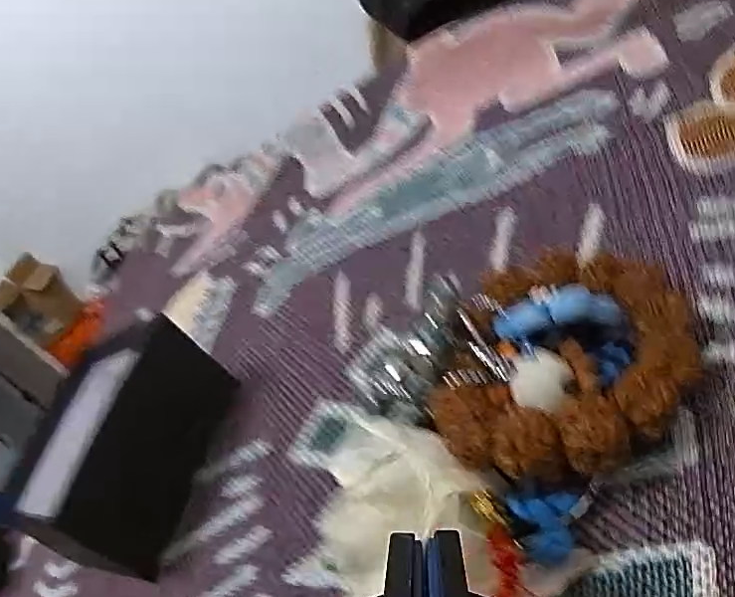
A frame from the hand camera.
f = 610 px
In this photo, of the brown fuzzy scrunchie at pixel (585, 373) and the spot at (272, 39), the one closer to the camera is the brown fuzzy scrunchie at pixel (585, 373).
From the lens, the spot at (448, 409) is about 7.1 inches away.
Weighing the spot at (204, 84) against the spot at (74, 269) for camera distance, the nearer is the spot at (204, 84).
